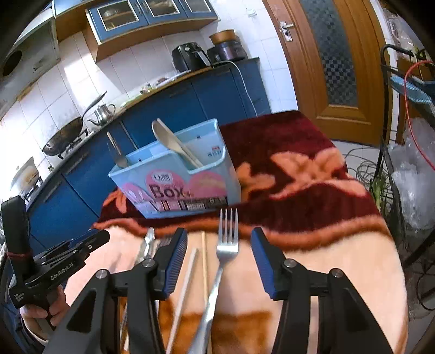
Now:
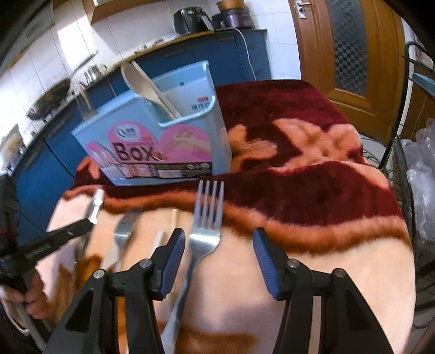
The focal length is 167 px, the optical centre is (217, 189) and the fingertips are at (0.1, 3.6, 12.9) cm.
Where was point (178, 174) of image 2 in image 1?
[201, 206]
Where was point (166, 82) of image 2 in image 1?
[186, 136]
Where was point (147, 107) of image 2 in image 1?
[178, 159]
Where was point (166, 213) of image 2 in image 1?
[196, 236]
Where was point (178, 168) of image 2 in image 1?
[202, 201]
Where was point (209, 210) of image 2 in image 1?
[229, 230]
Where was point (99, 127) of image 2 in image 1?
[137, 172]
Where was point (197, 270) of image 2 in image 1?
[223, 271]
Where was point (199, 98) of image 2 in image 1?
[212, 148]
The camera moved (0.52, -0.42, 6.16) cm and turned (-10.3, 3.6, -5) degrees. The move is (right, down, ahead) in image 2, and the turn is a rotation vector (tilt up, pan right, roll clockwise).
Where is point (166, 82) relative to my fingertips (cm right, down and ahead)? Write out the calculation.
In image 1: (186, 136)
Lens distortion: too large to triangulate
Depth by eye ≈ 15.3 cm
Right of the camera ≈ -5.8 cm
Down from the camera ≈ -11.9 cm
Offset = (right, down, depth) - fingertips = (-5.8, -11.9, 15.3) - (0.1, 3.6, 12.9) = (-5.9, -15.5, 2.4) cm
Would the fingertips close on that exact spot? no
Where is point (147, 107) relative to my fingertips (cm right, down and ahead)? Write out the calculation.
In image 1: (178, 159)
Lens distortion: too large to triangulate
Depth by eye ≈ 11.8 cm
Right of the camera ≈ -5.8 cm
Down from the camera ≈ -6.8 cm
Offset = (right, down, depth) - fingertips = (-5.8, -6.8, 11.8) - (0.1, 3.6, 12.9) = (-5.9, -10.4, -1.1) cm
Would the fingertips close on that exact spot? no
